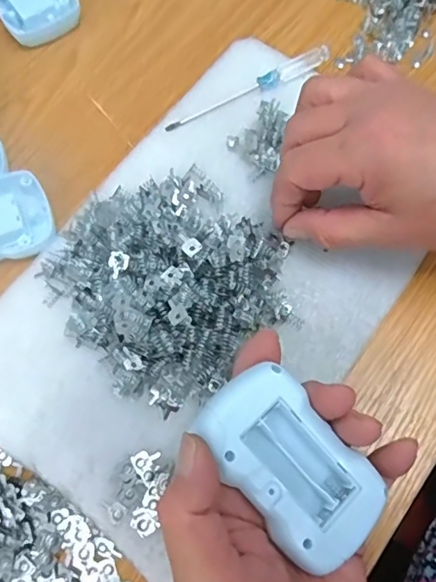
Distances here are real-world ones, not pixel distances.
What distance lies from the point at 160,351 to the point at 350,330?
107mm

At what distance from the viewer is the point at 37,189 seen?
1.054ft

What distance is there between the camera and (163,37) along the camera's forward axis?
0.38 meters

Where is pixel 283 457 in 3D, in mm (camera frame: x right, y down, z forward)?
(29, 73, 223)

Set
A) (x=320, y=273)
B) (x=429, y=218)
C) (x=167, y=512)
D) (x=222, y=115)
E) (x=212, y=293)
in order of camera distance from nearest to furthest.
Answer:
(x=167, y=512), (x=429, y=218), (x=212, y=293), (x=320, y=273), (x=222, y=115)

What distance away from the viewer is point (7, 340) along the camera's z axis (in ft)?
0.95

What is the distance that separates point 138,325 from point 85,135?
160mm

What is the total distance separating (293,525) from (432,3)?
37.0 centimetres

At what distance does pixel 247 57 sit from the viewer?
36.2 centimetres

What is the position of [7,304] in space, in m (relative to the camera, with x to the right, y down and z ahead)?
(-0.121, 0.008, 0.298)

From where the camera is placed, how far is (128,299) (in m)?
0.27

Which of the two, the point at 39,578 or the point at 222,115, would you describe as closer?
the point at 39,578

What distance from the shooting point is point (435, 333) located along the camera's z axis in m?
0.29

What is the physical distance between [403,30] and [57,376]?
1.081ft

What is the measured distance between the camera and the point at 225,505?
216mm

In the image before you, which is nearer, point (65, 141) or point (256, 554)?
point (256, 554)

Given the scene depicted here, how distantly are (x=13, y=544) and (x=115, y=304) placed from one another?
0.13 metres

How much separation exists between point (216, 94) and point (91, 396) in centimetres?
21.4

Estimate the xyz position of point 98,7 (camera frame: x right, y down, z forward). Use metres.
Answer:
(-0.089, -0.211, 0.393)

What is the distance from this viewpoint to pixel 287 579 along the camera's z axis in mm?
199

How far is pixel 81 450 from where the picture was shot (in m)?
0.26

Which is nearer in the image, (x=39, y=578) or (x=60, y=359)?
(x=39, y=578)

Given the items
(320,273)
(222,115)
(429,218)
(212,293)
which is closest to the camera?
(429,218)
